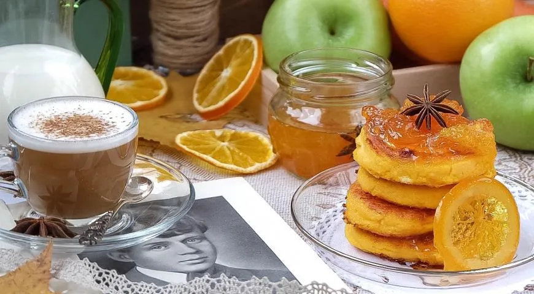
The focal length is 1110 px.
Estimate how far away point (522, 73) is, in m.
0.719
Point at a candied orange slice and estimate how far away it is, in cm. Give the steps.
Pixel: (477, 225)
Opposite edges: (460, 269), (494, 180)
Size in pixels = sqrt((494 - 460)**2 + (269 - 180)**2) = 95 px
Real size ~ 4.8 cm
Distance from the camera = focal length * real size / size in pixels = 1110 * 4.8 / 95 = 56.1 cm
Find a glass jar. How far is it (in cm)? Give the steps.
Pixel: (325, 105)
Opposite edges: (282, 163), (366, 51)
Size in pixels = sqrt((366 - 282)**2 + (163 - 51)**2) = 140 px
Real size ~ 8.6 cm
Distance from the camera = focal length * real size / size in pixels = 1110 * 8.6 / 140 = 68.2 cm
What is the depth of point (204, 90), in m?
0.809
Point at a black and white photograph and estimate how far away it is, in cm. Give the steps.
Pixel: (196, 247)
Opposite edges: (78, 255), (268, 247)
Size in pixels = sqrt((268 - 78)**2 + (255 - 247)**2) = 190 px
Real size ~ 9.9 cm
Distance from the camera = focal length * real size / size in pixels = 1110 * 9.9 / 190 = 57.8 cm
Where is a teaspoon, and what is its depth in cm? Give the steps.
Pixel: (127, 197)
Opposite edges: (81, 244), (148, 178)
Size in pixels = sqrt((148 - 81)**2 + (244 - 178)**2) = 94 px
Real size ~ 5.3 cm
Distance from the camera = focal length * real size / size in pixels = 1110 * 5.3 / 94 = 62.6 cm
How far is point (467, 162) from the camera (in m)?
0.560
